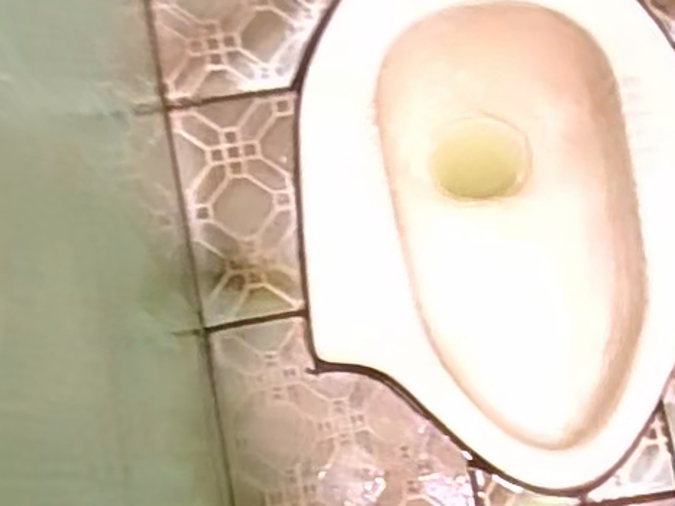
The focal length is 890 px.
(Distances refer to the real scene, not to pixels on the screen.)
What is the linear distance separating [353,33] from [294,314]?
0.272m

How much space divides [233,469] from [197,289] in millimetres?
158

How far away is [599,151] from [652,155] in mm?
57

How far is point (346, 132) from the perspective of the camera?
824 millimetres

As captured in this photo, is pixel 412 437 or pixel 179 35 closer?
pixel 412 437

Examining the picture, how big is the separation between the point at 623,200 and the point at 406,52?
257 mm

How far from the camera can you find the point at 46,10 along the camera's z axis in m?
0.783

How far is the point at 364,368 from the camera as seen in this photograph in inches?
30.06

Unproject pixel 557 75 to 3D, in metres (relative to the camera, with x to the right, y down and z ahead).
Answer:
(0.216, -0.174, 0.875)

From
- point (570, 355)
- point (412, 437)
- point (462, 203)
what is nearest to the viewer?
point (412, 437)

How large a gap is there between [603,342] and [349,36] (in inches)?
14.63

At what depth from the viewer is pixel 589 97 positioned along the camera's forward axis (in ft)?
2.839

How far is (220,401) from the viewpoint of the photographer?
0.763 meters

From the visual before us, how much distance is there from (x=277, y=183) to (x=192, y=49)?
0.490 feet

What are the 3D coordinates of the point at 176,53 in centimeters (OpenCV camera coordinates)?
(-14.4, -17.9, 84.6)

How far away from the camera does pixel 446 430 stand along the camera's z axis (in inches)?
29.39

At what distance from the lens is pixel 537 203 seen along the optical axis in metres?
0.889

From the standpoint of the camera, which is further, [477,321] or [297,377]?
[477,321]

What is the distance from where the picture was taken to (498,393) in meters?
0.846

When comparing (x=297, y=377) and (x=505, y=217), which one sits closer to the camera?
(x=297, y=377)

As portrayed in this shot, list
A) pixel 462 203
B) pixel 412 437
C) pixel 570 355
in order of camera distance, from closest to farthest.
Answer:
pixel 412 437, pixel 570 355, pixel 462 203

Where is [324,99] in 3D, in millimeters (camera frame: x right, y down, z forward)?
(-10, -138, 828)

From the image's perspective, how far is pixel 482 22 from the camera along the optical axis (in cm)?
87.6
